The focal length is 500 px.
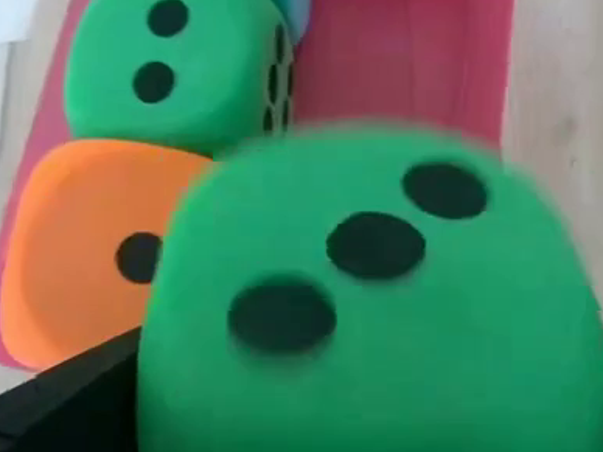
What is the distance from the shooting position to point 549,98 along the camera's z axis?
10.10 inches

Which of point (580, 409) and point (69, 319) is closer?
point (580, 409)

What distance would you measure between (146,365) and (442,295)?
0.047 m

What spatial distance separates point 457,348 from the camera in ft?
0.237

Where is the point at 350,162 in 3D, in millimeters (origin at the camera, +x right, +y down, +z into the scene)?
(9, -12, 94)

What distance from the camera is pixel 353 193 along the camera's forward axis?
0.293 ft

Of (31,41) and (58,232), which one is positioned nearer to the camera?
(58,232)

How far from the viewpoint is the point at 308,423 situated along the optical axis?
0.228 ft

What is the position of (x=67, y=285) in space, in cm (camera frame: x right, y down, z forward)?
(-7.6, 1.9, 16.4)

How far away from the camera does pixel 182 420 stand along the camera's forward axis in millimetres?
73

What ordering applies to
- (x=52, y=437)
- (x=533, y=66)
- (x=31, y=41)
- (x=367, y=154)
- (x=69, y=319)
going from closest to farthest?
(x=52, y=437), (x=367, y=154), (x=69, y=319), (x=533, y=66), (x=31, y=41)

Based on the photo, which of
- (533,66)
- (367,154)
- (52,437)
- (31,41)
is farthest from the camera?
(31,41)

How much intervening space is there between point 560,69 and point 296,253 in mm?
240

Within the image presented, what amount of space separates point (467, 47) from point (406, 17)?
0.121ft

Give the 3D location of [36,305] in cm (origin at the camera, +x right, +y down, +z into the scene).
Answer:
(-8.5, 2.5, 16.2)

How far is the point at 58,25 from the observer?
0.990ft

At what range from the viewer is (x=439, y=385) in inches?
2.75

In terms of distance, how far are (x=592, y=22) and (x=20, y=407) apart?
0.305 metres

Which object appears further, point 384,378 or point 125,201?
point 125,201

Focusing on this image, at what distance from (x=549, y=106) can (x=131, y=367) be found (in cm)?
24.7

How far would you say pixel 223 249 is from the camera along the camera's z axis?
0.275 ft

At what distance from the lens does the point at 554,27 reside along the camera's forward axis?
0.873 feet

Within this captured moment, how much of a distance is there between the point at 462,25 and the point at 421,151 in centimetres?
21.0
